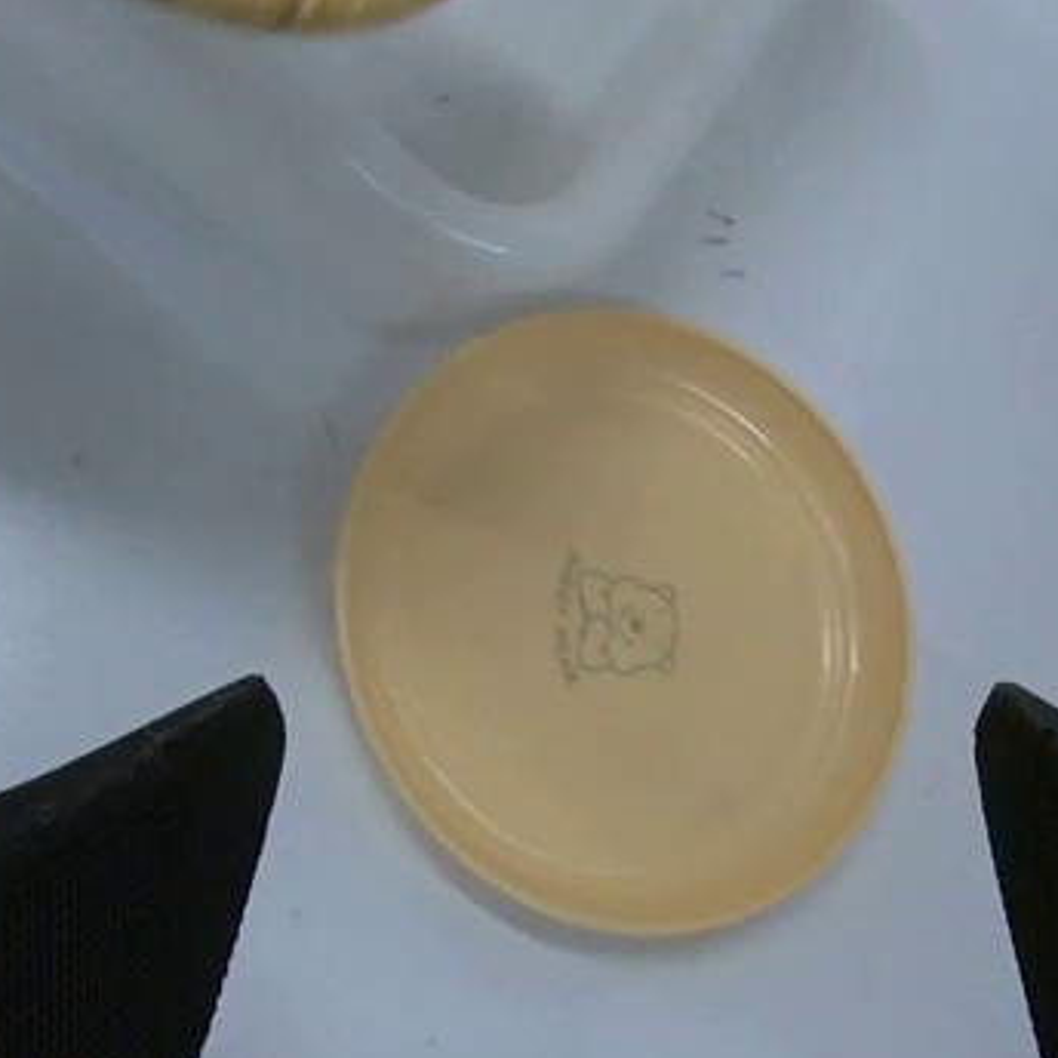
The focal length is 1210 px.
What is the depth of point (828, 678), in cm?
42.6
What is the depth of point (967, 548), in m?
0.478
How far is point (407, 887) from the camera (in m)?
0.349
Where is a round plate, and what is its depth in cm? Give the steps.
Position in the image: (622, 616)
Edge pixels: (481, 339), (765, 906)
Size in pixels = √((765 − 481)² + (906 − 339)²) = 634 px
Physical size ≈ 20.2 cm
Depth = focal length × physical size / size in pixels = 1210 × 20.2 / 634 = 38.6 cm
